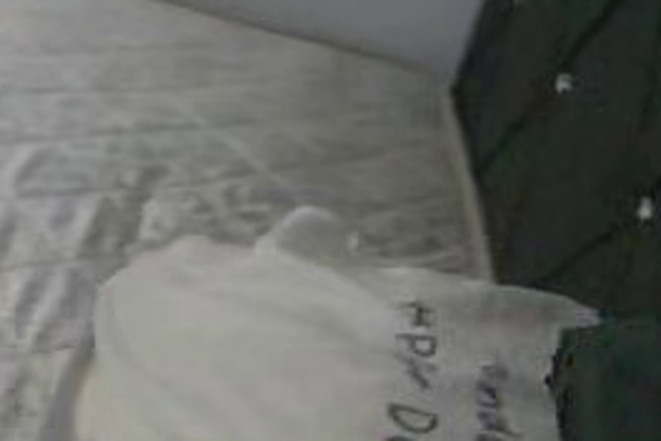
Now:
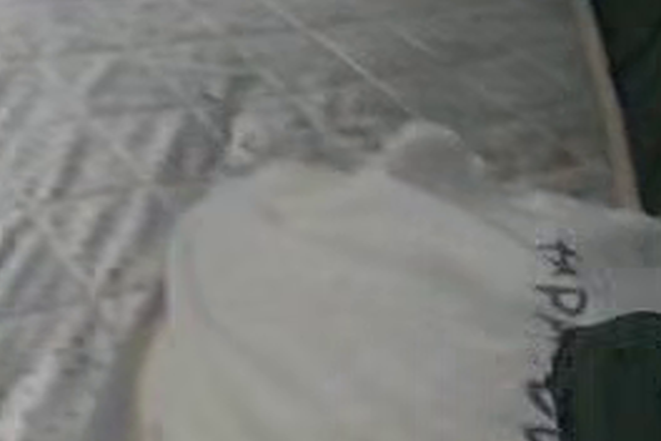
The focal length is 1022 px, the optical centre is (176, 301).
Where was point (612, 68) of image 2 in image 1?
[472, 168]
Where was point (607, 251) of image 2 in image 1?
[456, 310]
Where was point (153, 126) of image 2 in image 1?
[74, 209]
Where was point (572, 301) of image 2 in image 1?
[425, 346]
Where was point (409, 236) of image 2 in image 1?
[298, 296]
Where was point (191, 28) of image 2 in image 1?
[105, 123]
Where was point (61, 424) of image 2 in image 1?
out of view
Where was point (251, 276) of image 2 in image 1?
[168, 328]
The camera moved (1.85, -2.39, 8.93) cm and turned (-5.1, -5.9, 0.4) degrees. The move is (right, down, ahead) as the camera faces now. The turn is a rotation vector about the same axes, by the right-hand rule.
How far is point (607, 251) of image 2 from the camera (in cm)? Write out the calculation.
Match in image 1: (456, 310)
Lens distortion: small
Without the rotation = (456, 310) rotated by (5.1, 5.9, -0.4) degrees = (574, 215)
Disparity in y = 215 − 251 = -36 px
Pixels from centre = 215 − 301 = -86 px
Depth = (focal length × move down − pixels from centre × move ahead) / disparity = (1022 × (-2.39) − (-86) × 8.93) / (-36) = (-2442.58 − (-767.98)) / (-36) = -1674.6 / (-36) = 46.5 cm
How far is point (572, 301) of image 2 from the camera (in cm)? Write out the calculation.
Match in image 1: (425, 346)
Lens distortion: small
Without the rotation = (425, 346) rotated by (5.1, 5.9, -0.4) degrees = (540, 253)
Disparity in y = 253 − 301 = -48 px
Pixels from centre = 253 − 301 = -48 px
Depth = (focal length × move down − pixels from centre × move ahead) / disparity = (1022 × (-2.39) − (-48) × 8.93) / (-48) = (-2442.58 − (-428.64)) / (-48) = -2013.94 / (-48) = 42.0 cm
